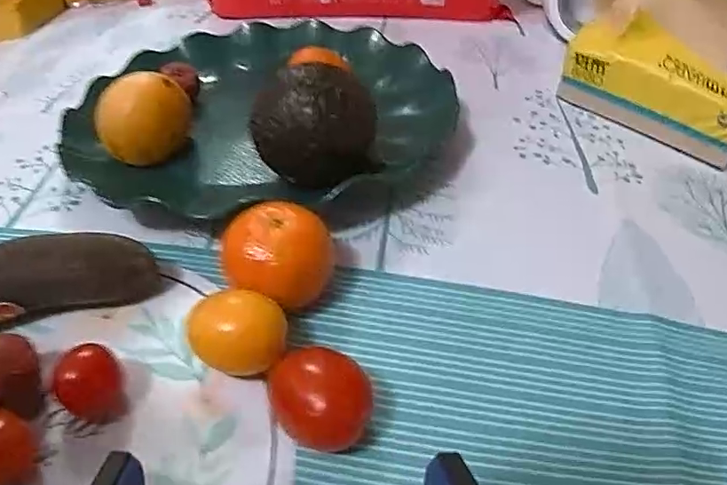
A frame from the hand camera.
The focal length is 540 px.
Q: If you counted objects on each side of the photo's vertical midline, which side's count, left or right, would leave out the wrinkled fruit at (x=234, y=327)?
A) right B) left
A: A)
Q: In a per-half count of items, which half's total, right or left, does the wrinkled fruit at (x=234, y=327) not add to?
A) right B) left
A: A)
